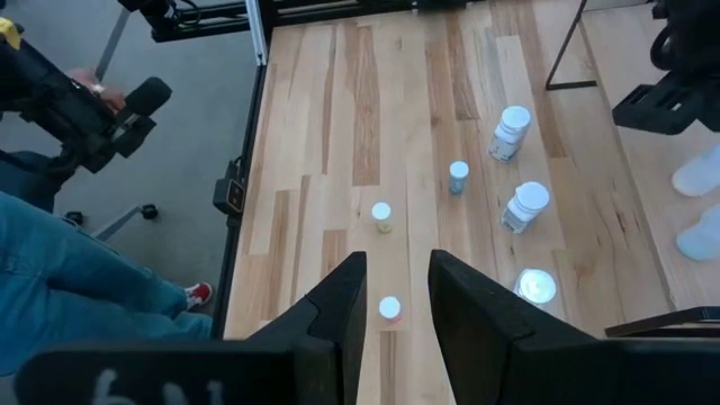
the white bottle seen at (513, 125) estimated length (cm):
8.6
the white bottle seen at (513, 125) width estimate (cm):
4.1
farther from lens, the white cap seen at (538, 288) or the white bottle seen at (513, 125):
white bottle
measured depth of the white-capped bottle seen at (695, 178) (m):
0.355
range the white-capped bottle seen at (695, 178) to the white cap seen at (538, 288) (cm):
18.6
